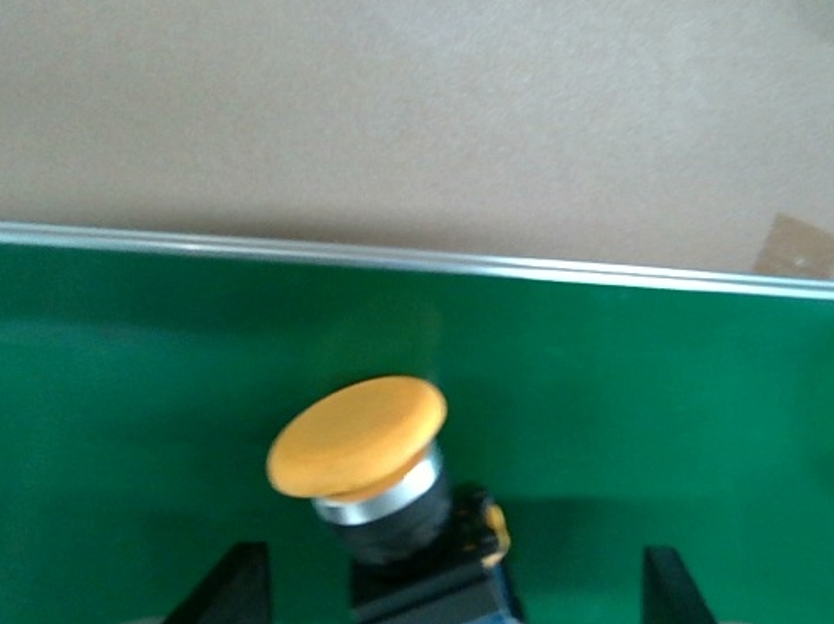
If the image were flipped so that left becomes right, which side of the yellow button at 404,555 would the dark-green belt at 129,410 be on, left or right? right
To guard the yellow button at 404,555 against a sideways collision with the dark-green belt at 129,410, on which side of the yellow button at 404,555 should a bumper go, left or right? left
